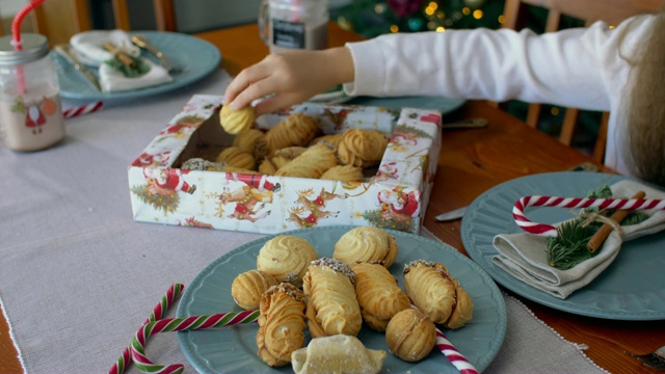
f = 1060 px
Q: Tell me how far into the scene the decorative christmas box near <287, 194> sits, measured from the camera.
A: 101.2 centimeters
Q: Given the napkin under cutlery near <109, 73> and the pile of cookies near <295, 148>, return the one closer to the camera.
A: the pile of cookies
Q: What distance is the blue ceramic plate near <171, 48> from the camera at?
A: 146.9 centimeters
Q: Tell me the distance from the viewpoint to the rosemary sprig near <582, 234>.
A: 99.4 centimeters
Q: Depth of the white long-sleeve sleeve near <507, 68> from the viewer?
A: 131.4 centimeters
